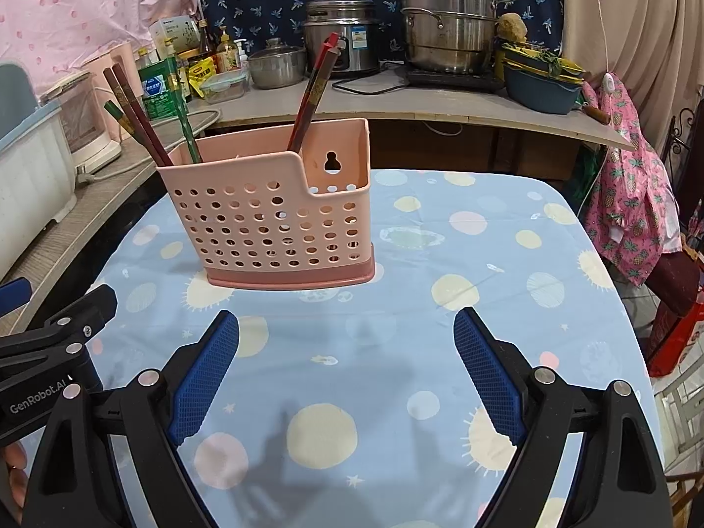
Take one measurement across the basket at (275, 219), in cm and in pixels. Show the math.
Physical size ≈ 15.9 cm
Edge pixels: (261, 128), (275, 290)
Size in pixels = √((275 - 261)² + (290 - 128)²) = 163 px
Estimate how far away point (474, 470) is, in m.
0.154
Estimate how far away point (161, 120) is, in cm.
65.7
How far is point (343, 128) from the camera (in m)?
0.262
